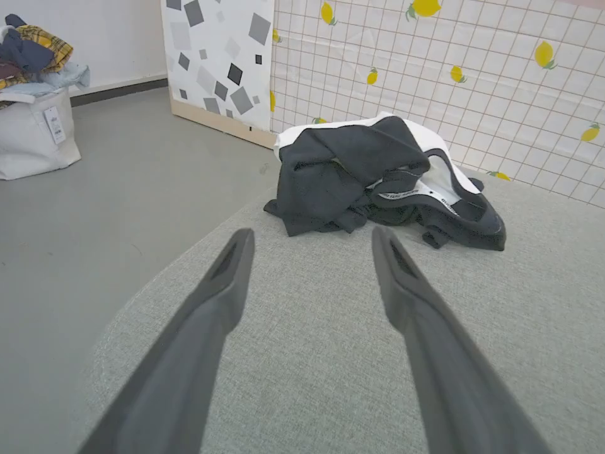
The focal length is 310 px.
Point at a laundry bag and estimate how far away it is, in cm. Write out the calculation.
Position in the image: (4, 135)
Opposite edges: (4, 107), (23, 177)
Span in the image = sqrt((23 - 4)**2 + (177 - 107)**2) = 73 px
Actual span ~ 23.8 cm
Distance = focal length * actual span / span in the image = 310 * 23.8 / 73 = 101.1 cm
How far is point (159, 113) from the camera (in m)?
1.610
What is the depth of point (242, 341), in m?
0.221
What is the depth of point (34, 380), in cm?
53.2
